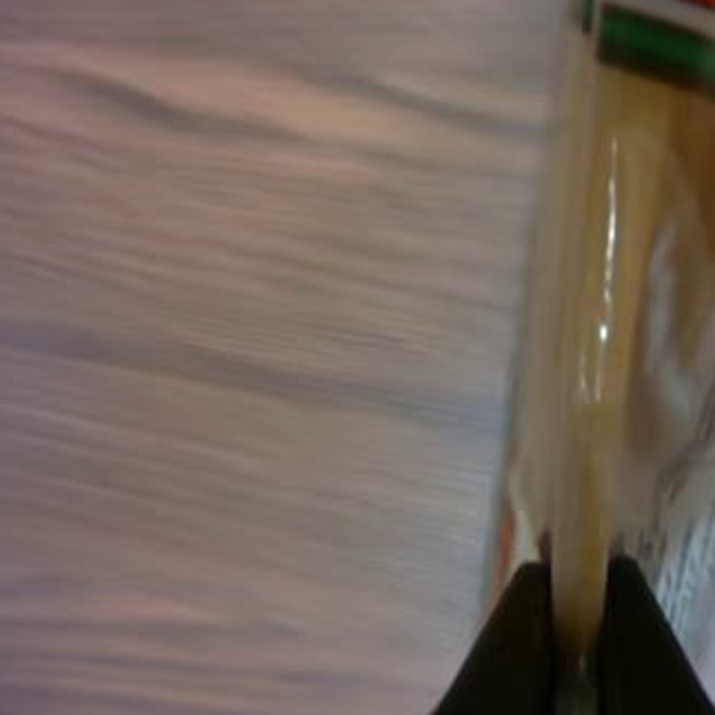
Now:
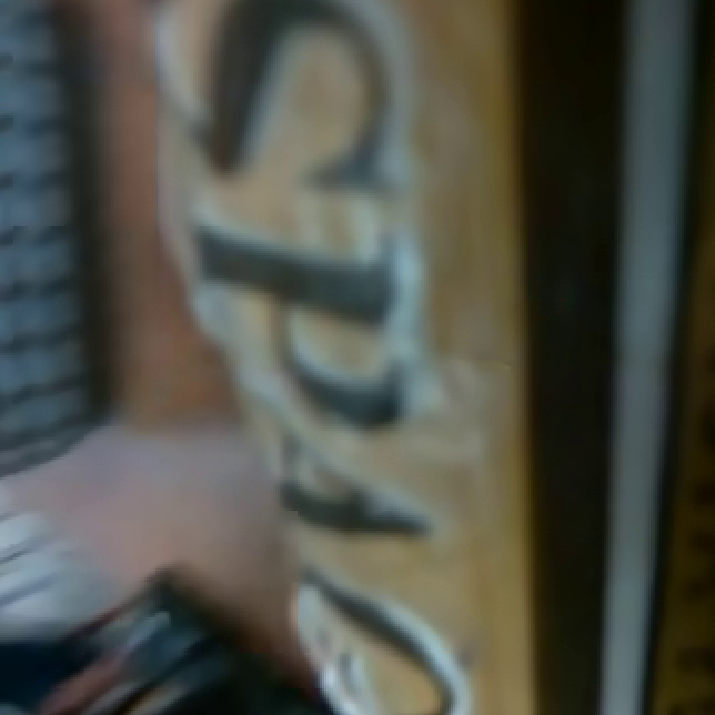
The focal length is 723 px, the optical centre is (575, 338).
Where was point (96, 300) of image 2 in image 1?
out of view
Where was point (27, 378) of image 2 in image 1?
out of view
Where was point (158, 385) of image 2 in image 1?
out of view
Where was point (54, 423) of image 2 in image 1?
out of view
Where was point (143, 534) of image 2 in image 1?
out of view
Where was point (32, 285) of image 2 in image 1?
out of view
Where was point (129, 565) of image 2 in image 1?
out of view
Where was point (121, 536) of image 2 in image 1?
out of view
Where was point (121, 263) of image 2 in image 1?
out of view
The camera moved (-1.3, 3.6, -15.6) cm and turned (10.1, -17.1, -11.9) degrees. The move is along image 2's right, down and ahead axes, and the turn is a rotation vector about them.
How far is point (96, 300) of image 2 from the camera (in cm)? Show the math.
Match in image 1: out of view, so can't triangulate
Estimated depth: about 53.6 cm
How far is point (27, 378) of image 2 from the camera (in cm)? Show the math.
Match in image 1: out of view, so can't triangulate
Estimated depth: about 49.7 cm
